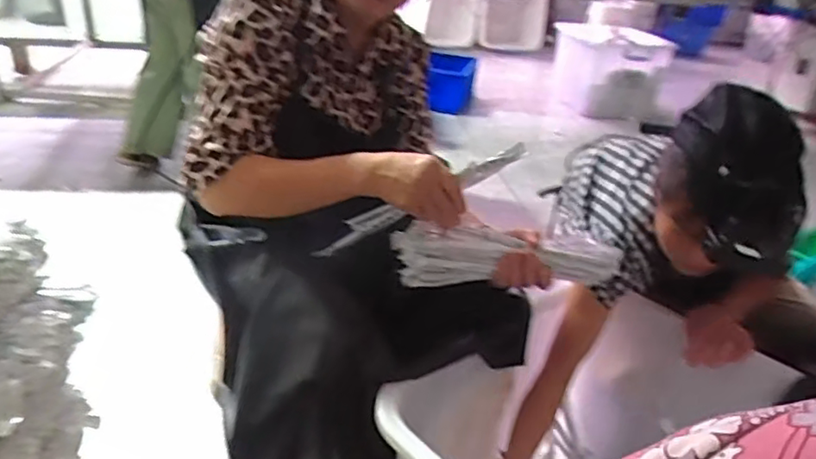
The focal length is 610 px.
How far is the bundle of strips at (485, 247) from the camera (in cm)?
85.8
